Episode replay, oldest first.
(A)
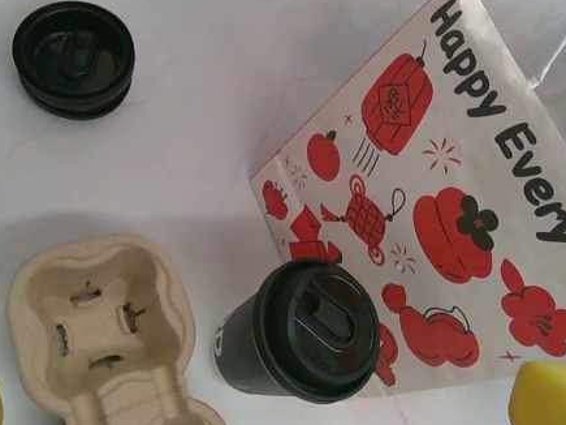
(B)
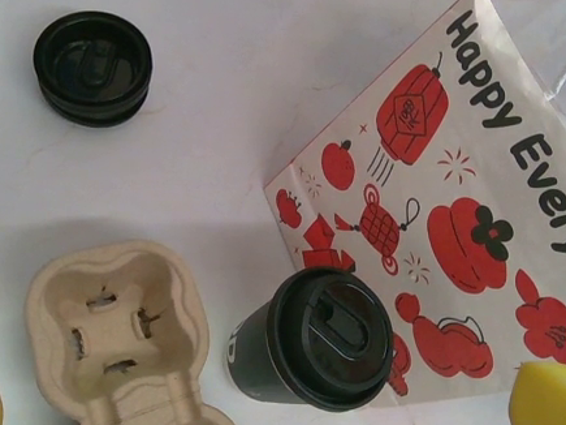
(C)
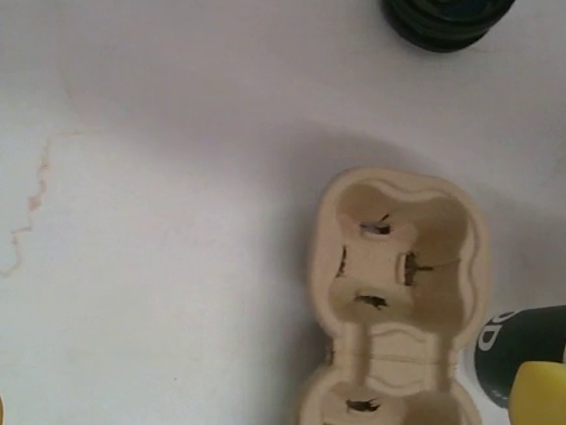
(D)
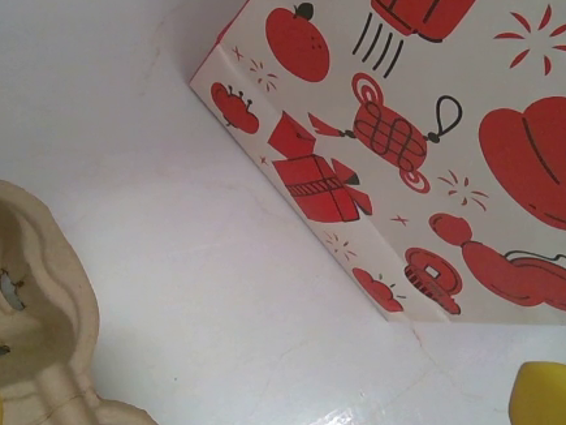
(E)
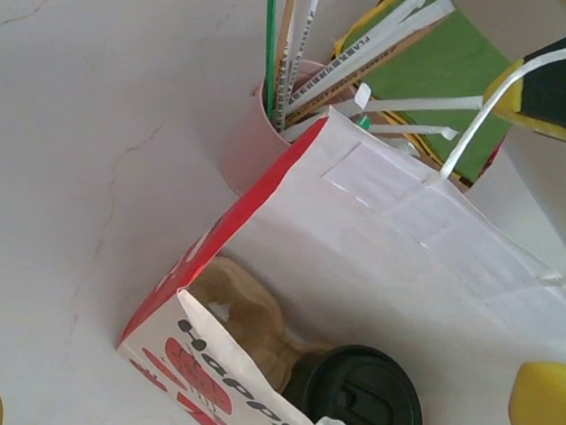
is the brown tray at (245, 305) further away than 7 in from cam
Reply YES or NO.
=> YES
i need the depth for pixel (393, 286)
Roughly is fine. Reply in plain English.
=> 13 in, roughly.
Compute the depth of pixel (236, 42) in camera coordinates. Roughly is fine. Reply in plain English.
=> Roughly 22 in from the viewpoint.
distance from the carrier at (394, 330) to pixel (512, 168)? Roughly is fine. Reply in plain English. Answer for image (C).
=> ~7 in
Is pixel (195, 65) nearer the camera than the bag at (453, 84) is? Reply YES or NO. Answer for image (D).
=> NO
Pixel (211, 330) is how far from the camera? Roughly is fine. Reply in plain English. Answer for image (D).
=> 12 in.
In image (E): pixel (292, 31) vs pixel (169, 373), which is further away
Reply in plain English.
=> My answer is pixel (292, 31).
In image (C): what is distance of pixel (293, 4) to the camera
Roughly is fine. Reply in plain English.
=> About 14 in.
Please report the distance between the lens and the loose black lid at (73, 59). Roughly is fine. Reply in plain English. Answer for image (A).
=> Looks like 15 in.
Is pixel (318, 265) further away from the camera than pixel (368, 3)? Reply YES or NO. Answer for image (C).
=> NO
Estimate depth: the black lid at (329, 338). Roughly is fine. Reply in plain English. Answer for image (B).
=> It's roughly 12 in from the lens.
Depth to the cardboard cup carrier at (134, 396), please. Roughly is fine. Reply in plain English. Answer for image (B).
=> 12 in or so.
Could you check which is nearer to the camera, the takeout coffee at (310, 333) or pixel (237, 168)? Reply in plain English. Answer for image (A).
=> The takeout coffee at (310, 333) is closer to the camera.
